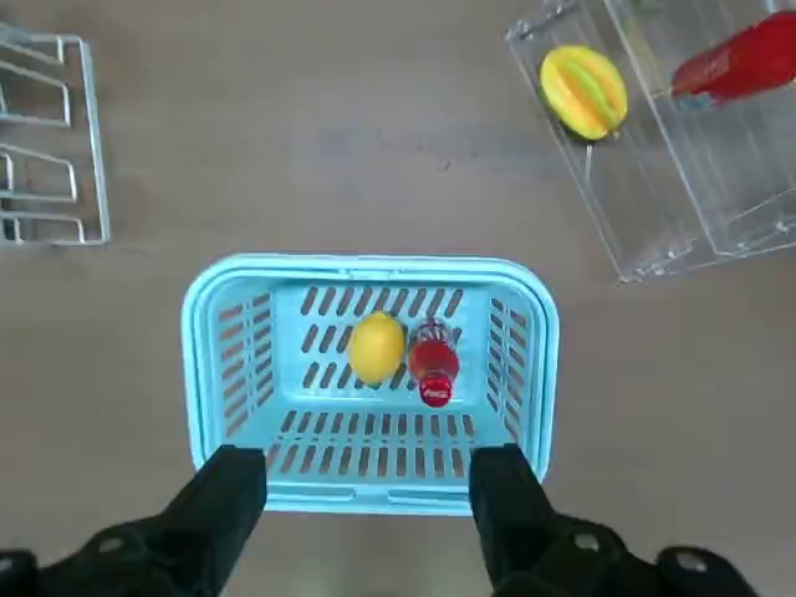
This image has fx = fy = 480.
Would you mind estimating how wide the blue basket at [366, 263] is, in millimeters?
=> about 323 mm
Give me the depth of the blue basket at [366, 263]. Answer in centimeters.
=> about 39.9 cm
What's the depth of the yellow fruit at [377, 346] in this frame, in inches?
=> about 21.0 in
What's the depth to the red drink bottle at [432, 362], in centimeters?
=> about 44.4 cm
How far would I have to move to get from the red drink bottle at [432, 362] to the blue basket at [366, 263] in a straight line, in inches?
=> about 4.5 in
